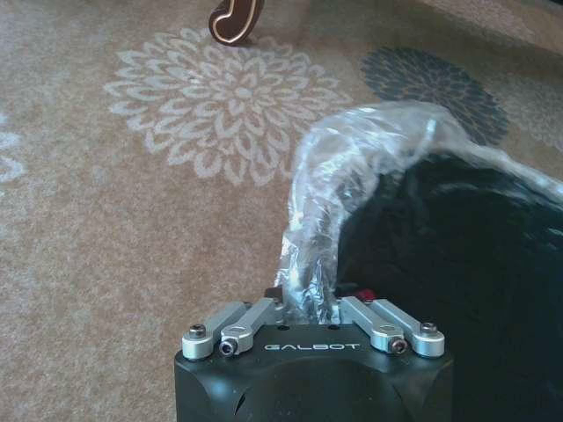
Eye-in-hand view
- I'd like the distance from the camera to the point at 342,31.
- approx. 88.8 centimeters
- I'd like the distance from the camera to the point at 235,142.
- approx. 56.9 centimeters
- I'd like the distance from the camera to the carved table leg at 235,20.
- approx. 68.3 centimeters
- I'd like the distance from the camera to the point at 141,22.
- approx. 69.2 centimeters
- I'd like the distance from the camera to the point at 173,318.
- approx. 39.0 centimeters
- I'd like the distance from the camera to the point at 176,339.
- approx. 37.8 centimeters
